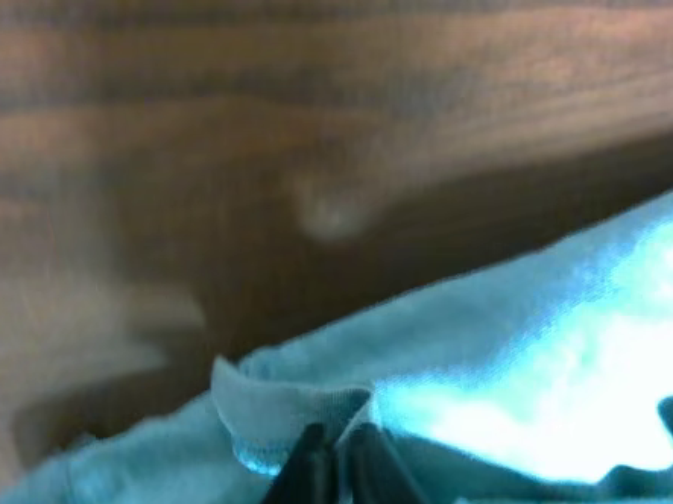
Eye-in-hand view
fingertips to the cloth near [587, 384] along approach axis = 0.010 m
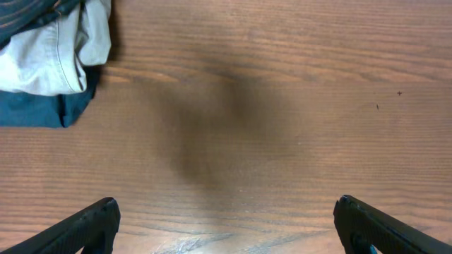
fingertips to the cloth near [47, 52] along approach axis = 0.164 m
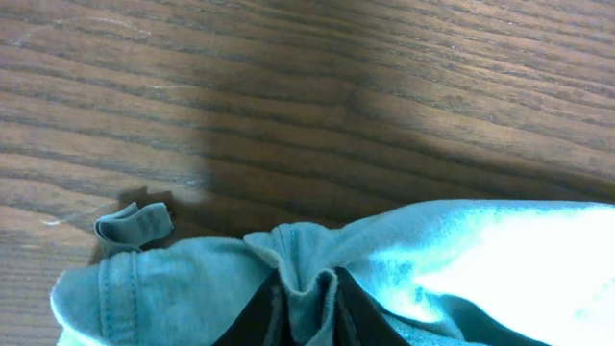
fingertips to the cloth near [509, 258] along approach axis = 0.037 m
